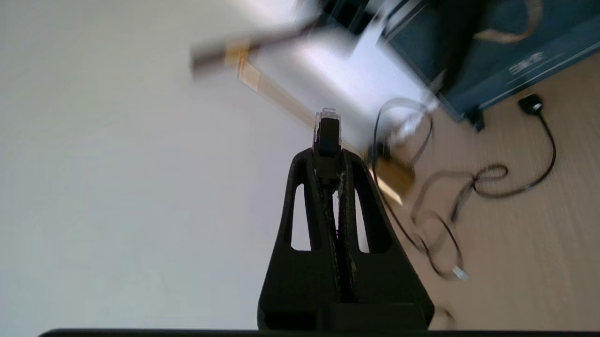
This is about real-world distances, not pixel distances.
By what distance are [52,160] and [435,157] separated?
66.8 cm

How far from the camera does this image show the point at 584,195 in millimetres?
372

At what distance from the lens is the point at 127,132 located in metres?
0.473

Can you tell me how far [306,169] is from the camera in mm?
114

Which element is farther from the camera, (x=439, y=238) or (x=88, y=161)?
(x=439, y=238)

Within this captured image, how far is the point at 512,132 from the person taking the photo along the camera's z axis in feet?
1.715

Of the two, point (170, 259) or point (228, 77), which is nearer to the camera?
point (170, 259)

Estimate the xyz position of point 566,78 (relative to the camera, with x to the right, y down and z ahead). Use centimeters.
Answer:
(44.1, -15.4, 50.1)

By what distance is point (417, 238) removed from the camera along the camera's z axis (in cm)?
55.5

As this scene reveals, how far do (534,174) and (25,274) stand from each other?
0.671 m

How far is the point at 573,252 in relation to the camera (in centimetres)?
34.5

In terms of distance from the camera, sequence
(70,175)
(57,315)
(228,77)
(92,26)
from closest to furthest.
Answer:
(57,315) → (70,175) → (92,26) → (228,77)

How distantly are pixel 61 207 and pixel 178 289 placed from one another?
0.604 feet

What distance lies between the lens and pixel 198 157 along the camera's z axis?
0.523m

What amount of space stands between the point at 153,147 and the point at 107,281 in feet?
0.678

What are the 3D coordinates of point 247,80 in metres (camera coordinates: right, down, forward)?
(-0.111, -0.192, 0.640)

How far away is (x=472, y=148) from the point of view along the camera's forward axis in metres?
0.576
